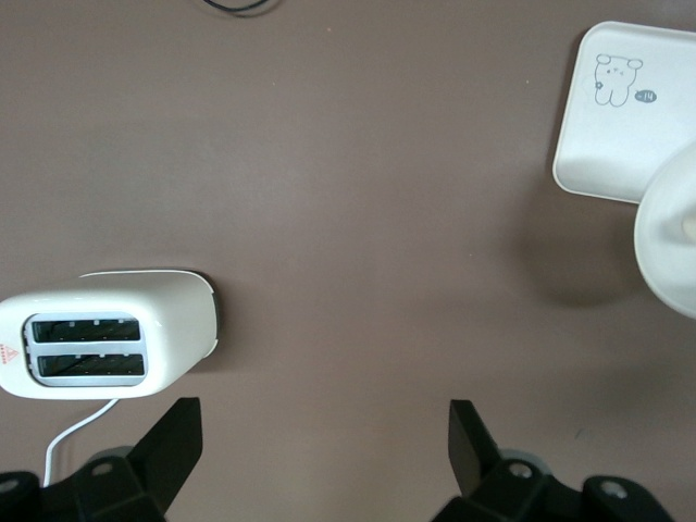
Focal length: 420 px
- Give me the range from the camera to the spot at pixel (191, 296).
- 0.554 m
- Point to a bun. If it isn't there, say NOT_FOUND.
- NOT_FOUND
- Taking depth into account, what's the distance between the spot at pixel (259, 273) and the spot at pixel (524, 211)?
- 0.385 m
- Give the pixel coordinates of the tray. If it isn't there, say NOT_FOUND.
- (621, 121)
